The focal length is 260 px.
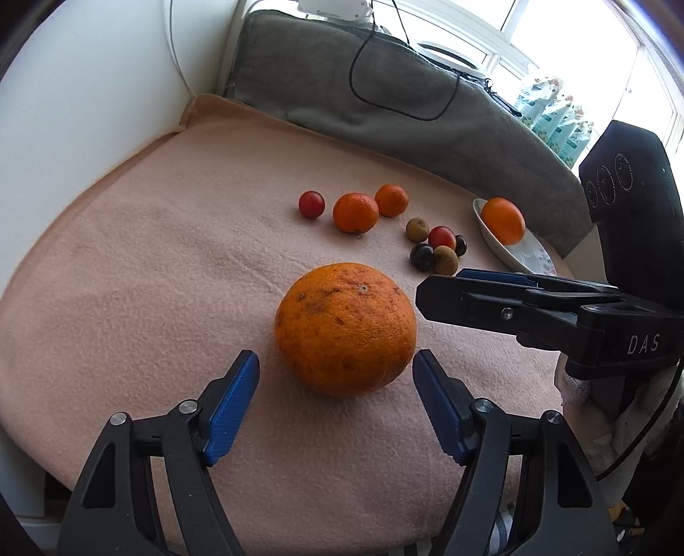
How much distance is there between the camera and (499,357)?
18.8 centimetres

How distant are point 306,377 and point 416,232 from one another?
7.64 inches

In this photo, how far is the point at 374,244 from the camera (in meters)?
0.238

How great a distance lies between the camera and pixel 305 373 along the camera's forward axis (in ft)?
0.354

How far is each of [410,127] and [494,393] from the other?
0.361m

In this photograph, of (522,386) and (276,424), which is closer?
(276,424)

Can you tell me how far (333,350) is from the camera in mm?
102

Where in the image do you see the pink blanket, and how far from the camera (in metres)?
[150,274], 0.136 metres

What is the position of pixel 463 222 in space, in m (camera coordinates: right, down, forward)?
(0.185, -0.090, 0.347)

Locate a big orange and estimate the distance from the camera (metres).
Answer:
[345, 328], 0.105 metres

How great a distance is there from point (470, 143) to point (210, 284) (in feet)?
1.339

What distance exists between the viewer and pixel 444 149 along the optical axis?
347mm

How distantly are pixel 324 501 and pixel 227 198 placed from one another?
0.230 metres

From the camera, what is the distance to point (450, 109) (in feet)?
1.012

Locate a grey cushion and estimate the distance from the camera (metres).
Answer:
[385,94], 0.303 metres

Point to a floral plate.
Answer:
(520, 259)

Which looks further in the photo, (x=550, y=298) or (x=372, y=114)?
(x=372, y=114)

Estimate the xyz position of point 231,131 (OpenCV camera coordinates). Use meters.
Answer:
(-0.147, -0.213, 0.300)

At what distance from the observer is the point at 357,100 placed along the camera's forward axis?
0.315m

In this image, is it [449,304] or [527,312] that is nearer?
[527,312]

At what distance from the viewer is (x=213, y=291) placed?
0.147m
